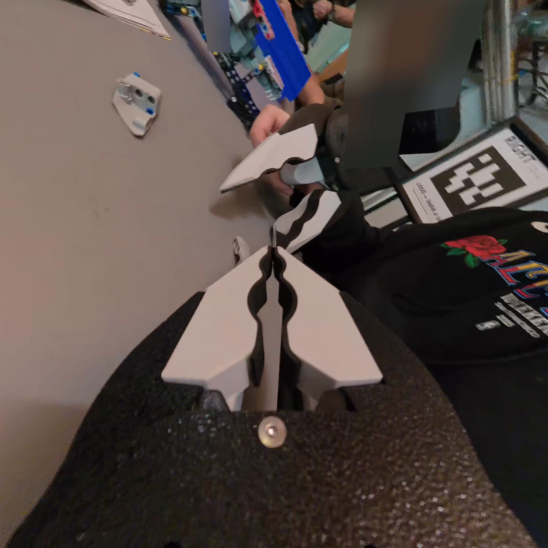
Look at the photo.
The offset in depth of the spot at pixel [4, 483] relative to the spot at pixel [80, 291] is -3.2 cm.
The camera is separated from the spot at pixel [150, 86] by 16.8 cm.
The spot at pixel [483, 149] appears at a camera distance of 62.8 cm.
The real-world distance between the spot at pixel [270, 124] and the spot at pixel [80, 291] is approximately 22.2 cm.
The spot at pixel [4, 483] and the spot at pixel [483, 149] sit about 94.7 cm from each other.
